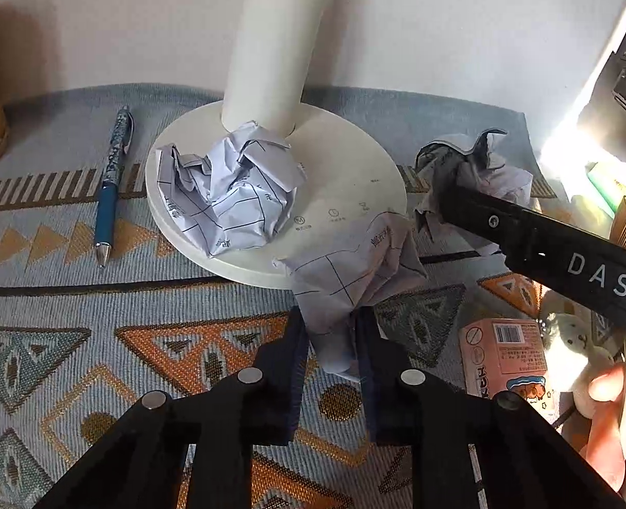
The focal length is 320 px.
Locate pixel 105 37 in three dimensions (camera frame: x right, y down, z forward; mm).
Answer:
(-160, -157, 157)

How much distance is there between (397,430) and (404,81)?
0.286 m

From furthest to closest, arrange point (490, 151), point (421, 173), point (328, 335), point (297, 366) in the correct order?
1. point (421, 173)
2. point (490, 151)
3. point (328, 335)
4. point (297, 366)

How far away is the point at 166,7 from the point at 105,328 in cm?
21.1

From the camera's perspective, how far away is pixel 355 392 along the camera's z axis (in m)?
0.126

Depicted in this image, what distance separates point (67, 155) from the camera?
161 millimetres

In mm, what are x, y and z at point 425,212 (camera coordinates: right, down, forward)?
(58, -21, 155)

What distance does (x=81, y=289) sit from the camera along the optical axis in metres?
0.120

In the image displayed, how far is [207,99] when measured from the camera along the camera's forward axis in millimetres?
221

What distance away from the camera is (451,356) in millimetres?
146

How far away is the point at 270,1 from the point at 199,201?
10.3 centimetres

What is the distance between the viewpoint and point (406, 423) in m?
0.069

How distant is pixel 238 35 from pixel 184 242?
4.47 inches

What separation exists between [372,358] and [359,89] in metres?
0.244

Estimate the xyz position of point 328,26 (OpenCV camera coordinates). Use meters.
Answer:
(0.010, -0.177, 0.201)

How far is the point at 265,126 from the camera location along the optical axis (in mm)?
178

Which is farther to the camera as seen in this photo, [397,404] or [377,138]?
[377,138]

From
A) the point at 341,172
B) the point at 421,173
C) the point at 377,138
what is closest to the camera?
the point at 421,173

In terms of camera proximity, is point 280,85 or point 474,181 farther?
point 280,85

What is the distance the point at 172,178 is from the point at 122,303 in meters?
0.060

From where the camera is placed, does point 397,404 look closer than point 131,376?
Yes

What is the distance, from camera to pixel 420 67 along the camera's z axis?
24.5 cm

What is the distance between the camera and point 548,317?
0.157 metres
